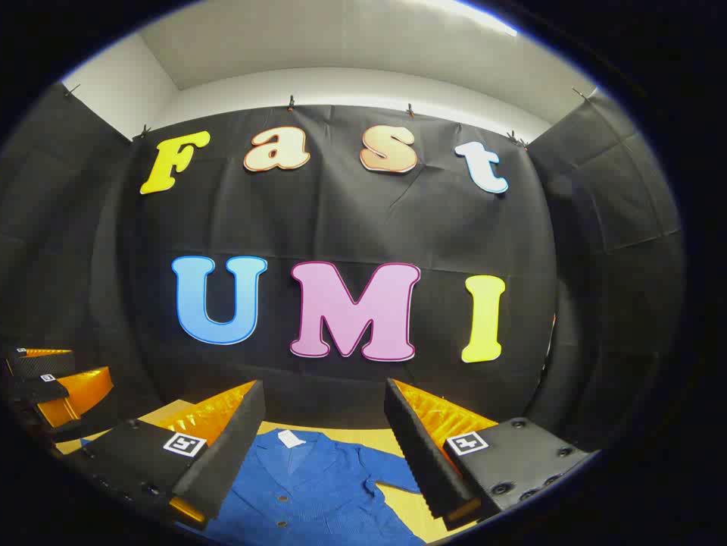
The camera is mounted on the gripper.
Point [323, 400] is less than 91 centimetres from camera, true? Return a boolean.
true
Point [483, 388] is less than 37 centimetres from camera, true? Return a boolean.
false
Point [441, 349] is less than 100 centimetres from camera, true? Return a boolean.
true
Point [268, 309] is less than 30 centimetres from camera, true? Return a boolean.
false
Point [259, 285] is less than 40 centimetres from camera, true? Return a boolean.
false
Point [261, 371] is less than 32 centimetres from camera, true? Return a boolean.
false
